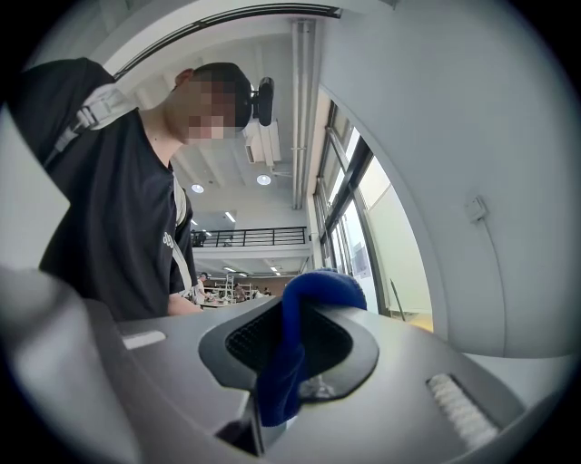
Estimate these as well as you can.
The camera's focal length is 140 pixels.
Question: Tell me how much more distant the spot at (208, 171) is than the spot at (353, 195).
Answer: 2.04 m

Question: is the spot at (221, 217) further away than 3.7 m from cam
Write 1 for yes and 0 for no.
Answer: 1

Question: What's the straight distance from the spot at (249, 217) over to the spot at (221, 217)?
Answer: 1.09 m

Question: The spot at (321, 125) and the spot at (208, 171): distance?
Answer: 3.60 m

Question: Tell me how far it is between the spot at (200, 171) and the spot at (260, 138).
Answer: 2.25 m

Question: What's the camera depth reading for the spot at (200, 171)?
Answer: 3.75 m

Question: is the spot at (249, 217) behind the spot at (321, 125) depth-wise
Write 1 for yes and 0 for no.
Answer: 1

